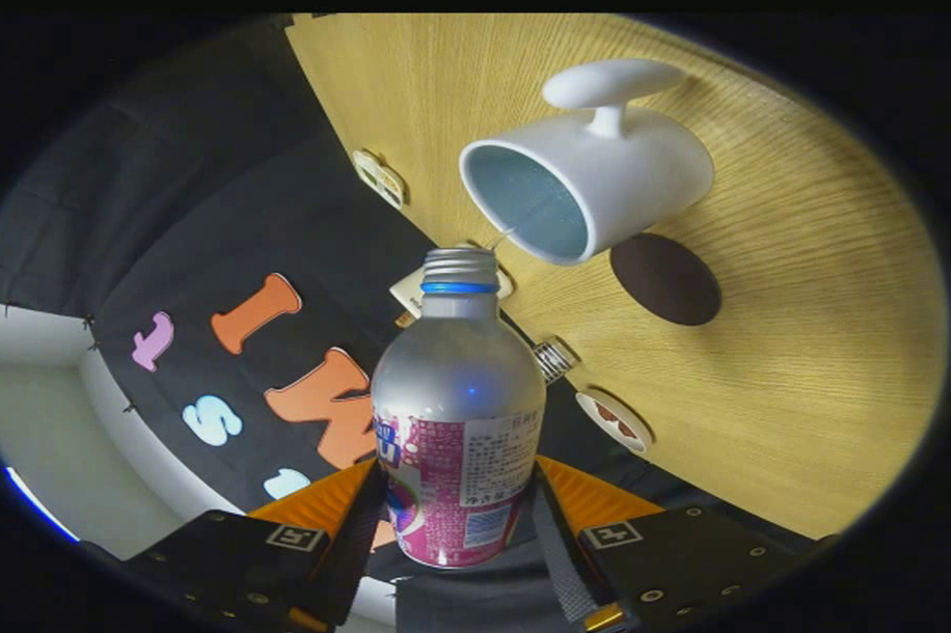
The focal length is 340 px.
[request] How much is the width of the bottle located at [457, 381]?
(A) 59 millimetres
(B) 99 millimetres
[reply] A
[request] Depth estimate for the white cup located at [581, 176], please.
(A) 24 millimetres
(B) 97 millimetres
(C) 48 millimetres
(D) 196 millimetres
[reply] B
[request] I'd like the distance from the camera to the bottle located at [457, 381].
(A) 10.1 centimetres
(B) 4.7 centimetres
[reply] A
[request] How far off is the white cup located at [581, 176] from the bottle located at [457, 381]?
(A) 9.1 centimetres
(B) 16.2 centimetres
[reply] A
